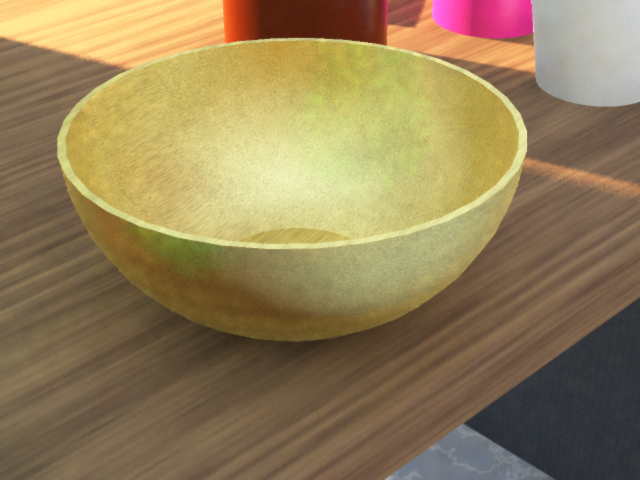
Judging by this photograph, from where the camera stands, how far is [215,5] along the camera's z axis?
74.7 cm

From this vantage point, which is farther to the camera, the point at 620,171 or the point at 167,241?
the point at 620,171

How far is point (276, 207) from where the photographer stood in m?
0.515

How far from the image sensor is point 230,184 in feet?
1.688

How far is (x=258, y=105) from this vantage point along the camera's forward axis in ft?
1.710

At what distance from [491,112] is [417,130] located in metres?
0.045

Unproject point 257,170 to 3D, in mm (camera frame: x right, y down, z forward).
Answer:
(-27, -30, 520)

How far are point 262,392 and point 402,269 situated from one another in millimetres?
73

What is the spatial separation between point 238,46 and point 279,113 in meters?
0.035

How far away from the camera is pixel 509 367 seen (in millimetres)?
456

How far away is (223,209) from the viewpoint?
0.509 m

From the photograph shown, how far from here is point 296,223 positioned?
0.509 m

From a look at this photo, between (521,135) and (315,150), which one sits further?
(315,150)

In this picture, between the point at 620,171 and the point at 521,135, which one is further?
the point at 620,171

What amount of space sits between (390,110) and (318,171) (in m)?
0.041

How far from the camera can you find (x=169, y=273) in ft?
1.278

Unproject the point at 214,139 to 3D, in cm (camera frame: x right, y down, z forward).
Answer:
(-4.6, -4.4, 51.5)
